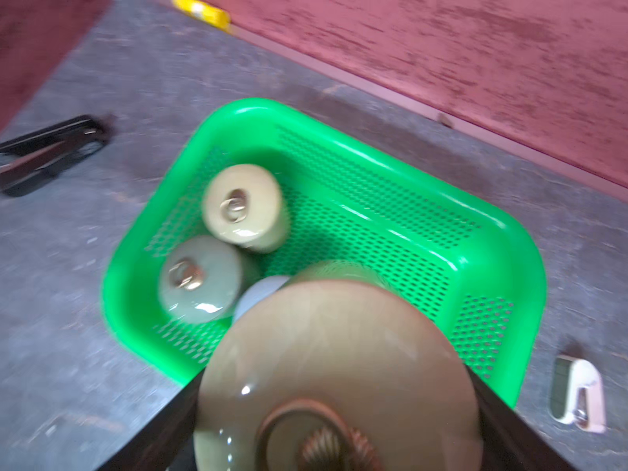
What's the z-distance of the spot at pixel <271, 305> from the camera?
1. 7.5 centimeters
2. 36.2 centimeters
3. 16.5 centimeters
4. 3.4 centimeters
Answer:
1.
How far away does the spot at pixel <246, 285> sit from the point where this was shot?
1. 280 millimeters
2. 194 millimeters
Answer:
1.
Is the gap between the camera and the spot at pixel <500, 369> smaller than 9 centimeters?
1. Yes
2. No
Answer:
2.
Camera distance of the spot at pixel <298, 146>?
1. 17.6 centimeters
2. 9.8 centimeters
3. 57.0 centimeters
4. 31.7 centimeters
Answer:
4.
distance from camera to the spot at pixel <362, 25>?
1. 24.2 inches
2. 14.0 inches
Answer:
2.
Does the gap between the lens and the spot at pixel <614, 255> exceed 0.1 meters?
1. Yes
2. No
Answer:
1.
